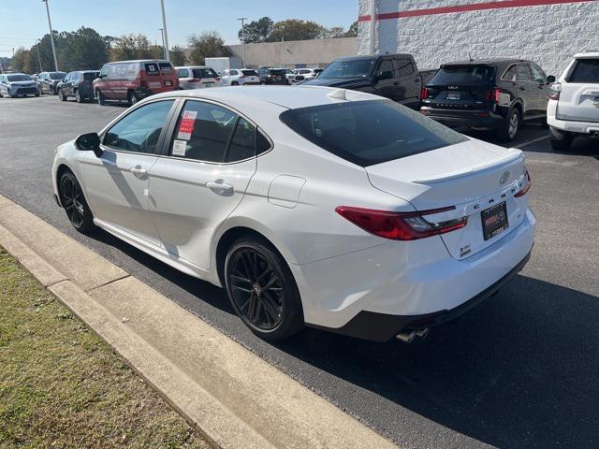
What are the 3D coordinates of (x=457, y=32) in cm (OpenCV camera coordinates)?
(586, -714, 1844)

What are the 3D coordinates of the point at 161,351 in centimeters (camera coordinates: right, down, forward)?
(-89, 82, 319)

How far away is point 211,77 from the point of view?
25625 mm

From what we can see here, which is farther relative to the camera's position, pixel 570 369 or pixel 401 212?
pixel 570 369

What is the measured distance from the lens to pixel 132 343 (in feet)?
10.3

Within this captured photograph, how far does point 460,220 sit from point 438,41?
1840 centimetres

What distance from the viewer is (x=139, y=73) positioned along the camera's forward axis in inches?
870

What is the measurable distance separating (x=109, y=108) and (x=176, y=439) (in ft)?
79.0

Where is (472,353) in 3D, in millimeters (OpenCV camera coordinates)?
(1088, 811, 3129)

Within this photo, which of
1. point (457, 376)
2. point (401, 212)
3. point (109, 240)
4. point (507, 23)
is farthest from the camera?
point (507, 23)

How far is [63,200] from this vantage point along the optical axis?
18.1ft

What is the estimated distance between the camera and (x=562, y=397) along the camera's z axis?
2.71 metres

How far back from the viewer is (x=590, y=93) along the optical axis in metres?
8.05

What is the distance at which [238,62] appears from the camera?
73.3 meters

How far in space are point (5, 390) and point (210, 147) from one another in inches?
75.5

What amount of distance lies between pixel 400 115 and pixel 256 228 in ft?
4.88

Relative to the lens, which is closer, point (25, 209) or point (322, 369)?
point (322, 369)

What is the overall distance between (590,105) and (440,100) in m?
2.70

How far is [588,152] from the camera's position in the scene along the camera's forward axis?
9.12 metres

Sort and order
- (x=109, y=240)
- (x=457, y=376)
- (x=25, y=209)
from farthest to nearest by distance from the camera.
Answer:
1. (x=25, y=209)
2. (x=109, y=240)
3. (x=457, y=376)

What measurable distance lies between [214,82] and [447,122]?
1777cm

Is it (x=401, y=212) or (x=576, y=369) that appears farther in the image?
(x=576, y=369)

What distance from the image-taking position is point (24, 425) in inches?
98.2
